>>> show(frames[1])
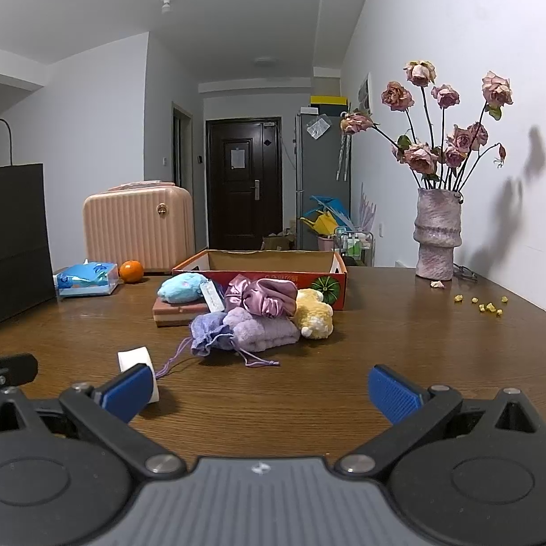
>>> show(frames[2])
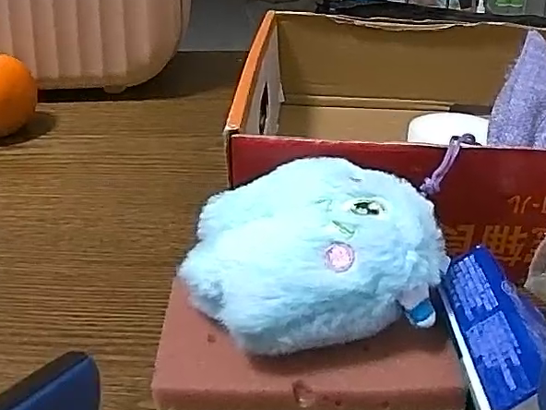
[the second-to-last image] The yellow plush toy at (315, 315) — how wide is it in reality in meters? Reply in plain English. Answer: The width across the yellow plush toy at (315, 315) works out to 0.056m.
